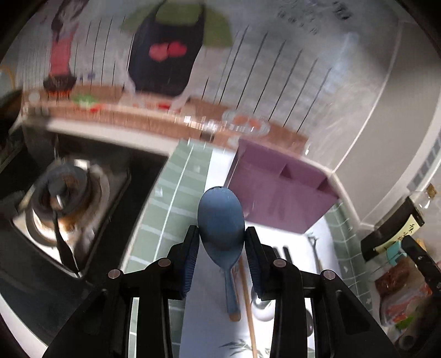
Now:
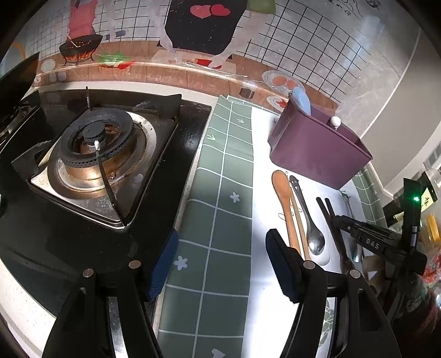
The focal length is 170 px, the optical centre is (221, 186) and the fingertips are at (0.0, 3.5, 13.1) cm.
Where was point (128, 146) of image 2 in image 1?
[83, 204]
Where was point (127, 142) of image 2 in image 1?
[82, 201]
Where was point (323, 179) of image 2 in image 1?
[286, 224]
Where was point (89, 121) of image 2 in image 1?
[54, 176]
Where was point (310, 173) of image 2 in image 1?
[270, 220]
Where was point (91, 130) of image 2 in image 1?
[55, 187]
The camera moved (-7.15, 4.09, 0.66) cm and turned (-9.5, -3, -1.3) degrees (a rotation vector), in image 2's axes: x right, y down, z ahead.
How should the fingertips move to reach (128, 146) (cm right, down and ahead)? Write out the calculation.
In image 1: (83, 204)
Lens distortion: too large to triangulate
Depth by eye: about 18.9 cm
Right of the camera: about -11.8 cm
Down from the camera: about -5.0 cm
Offset = (right, down, depth) - fingertips = (-11.8, -5.0, 18.9) - (0.0, 3.5, 13.1) = (-11.8, -8.5, 5.8) cm
Between the fingers? no
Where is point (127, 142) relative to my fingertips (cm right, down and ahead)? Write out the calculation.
In image 1: (82, 201)
Lens distortion: too large to triangulate
Depth by eye: about 18.1 cm
Right of the camera: about -11.6 cm
Down from the camera: about -5.4 cm
Offset = (right, down, depth) - fingertips = (-11.6, -5.4, 18.1) - (0.0, 3.5, 13.1) = (-11.6, -8.9, 5.0) cm
Between the fingers? no
